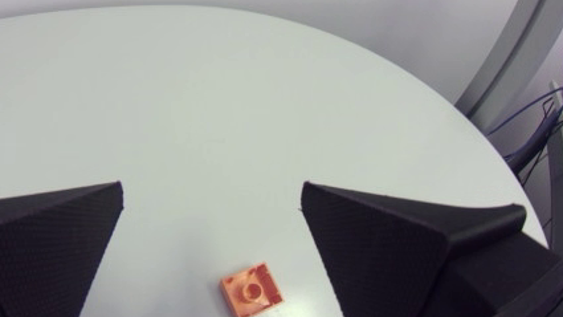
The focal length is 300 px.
Say which is nearer to the lens: the spot at (252, 120) or the orange brick at (252, 289).
Answer:
The orange brick at (252, 289)
Note to self: check how much farther the spot at (127, 5) is from the camera than the spot at (115, 171). In centimetres, please.
Answer:
15.0 cm
what is distance of the spot at (194, 63) to the camera
In centimetres, please.
Answer:
31.2 cm
